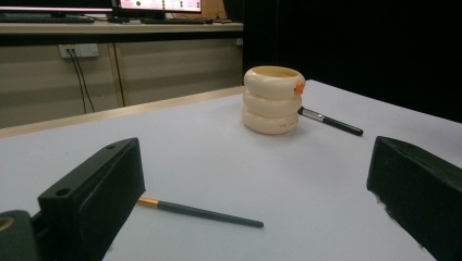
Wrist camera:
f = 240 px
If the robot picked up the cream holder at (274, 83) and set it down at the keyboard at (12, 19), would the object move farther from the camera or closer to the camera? farther
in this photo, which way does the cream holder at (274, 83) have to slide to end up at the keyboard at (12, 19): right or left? left
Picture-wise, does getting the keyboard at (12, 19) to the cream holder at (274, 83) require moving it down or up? down
